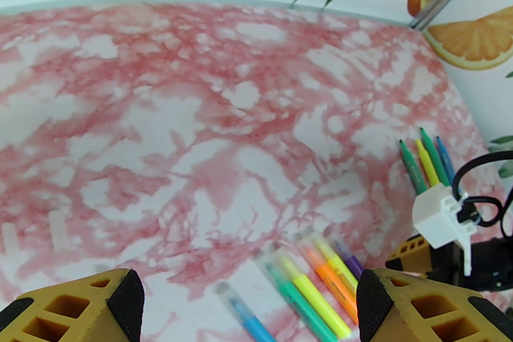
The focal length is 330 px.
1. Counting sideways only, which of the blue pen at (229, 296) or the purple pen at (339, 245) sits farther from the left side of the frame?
the purple pen
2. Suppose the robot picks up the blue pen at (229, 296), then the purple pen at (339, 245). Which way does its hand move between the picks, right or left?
right
